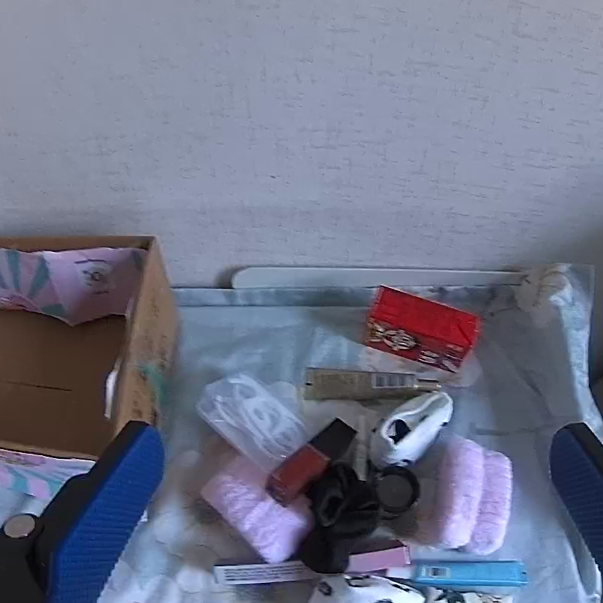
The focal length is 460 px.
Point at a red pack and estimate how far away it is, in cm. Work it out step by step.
Pixel: (423, 330)
Edges: (368, 313), (471, 346)
Span in the image = √((471 - 368)² + (346 - 313)²) = 108 px
Actual span ≈ 8.7 cm
Depth = focal length · actual span / span in the image = 460 · 8.7 / 108 = 37.1 cm
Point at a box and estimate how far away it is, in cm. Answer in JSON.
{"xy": [2, 394], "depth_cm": 32.0}
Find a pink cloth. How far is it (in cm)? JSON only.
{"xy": [273, 526], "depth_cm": 26.5}
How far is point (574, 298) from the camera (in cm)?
36.5
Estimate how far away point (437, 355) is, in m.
0.373
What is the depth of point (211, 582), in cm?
27.3
